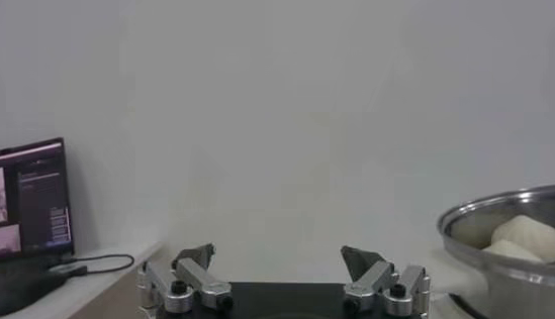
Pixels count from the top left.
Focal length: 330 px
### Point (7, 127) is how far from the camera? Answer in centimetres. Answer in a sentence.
The z-distance from the camera to point (7, 127) is 71.7 centimetres.

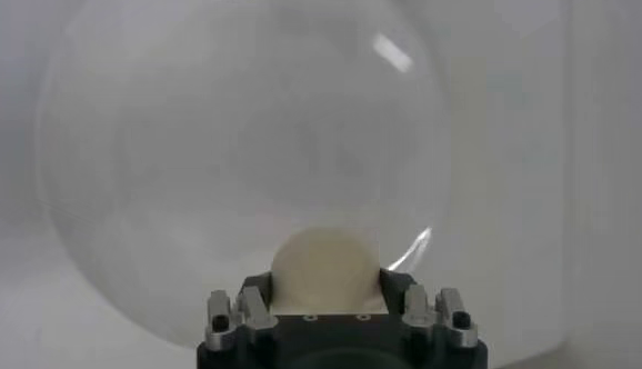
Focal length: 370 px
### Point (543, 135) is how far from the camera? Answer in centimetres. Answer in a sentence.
The z-distance from the camera to point (543, 135) is 36.8 centimetres.

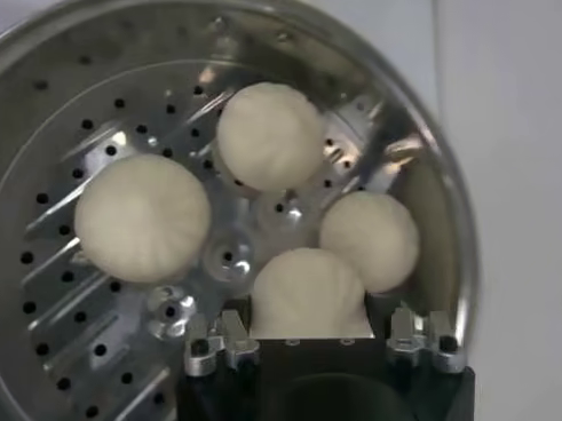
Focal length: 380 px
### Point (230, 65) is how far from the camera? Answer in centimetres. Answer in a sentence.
The z-distance from the camera to point (230, 65) is 28.0 centimetres.

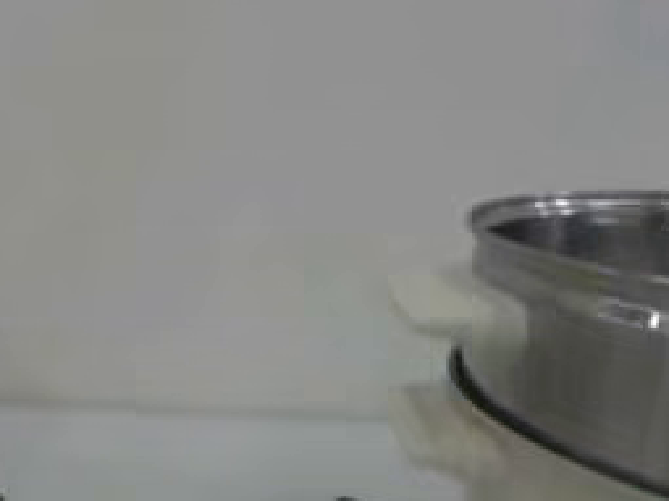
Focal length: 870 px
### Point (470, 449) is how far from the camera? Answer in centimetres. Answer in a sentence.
The z-distance from the camera to point (470, 449) is 38.9 centimetres.

